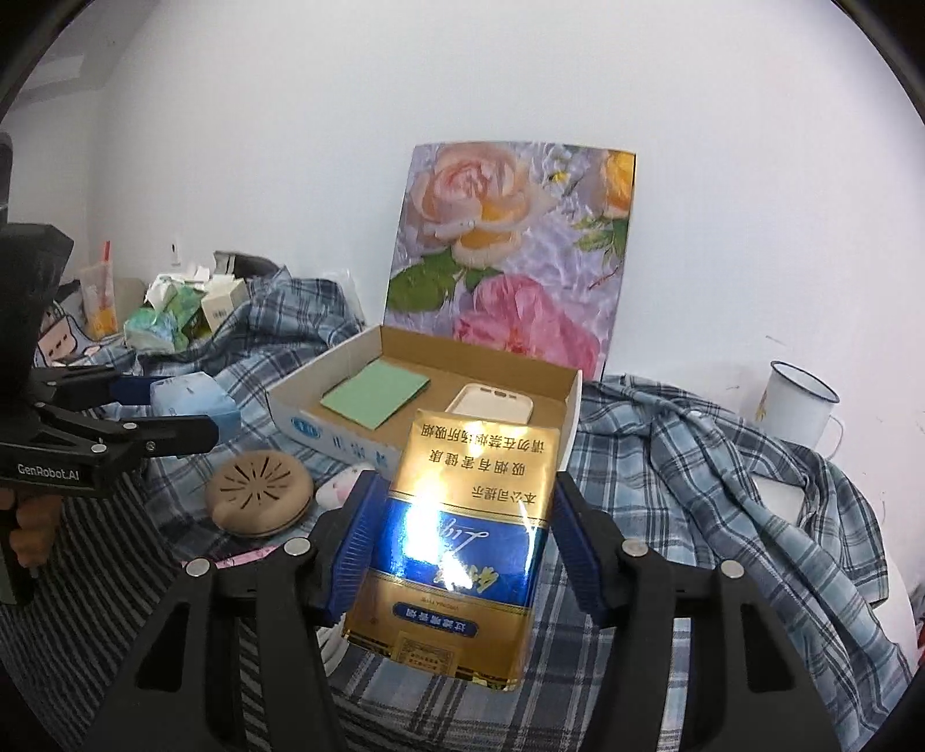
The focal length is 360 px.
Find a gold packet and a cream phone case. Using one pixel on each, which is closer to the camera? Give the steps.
Gold packet: pixel (444, 601), depth ~ 8.9 cm
Cream phone case: pixel (477, 400), depth ~ 34.5 cm
Compare the depths: 8.9 < 34.5
Closer: gold packet
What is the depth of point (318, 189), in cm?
50.7
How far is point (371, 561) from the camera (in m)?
0.10
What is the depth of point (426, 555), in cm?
9.8
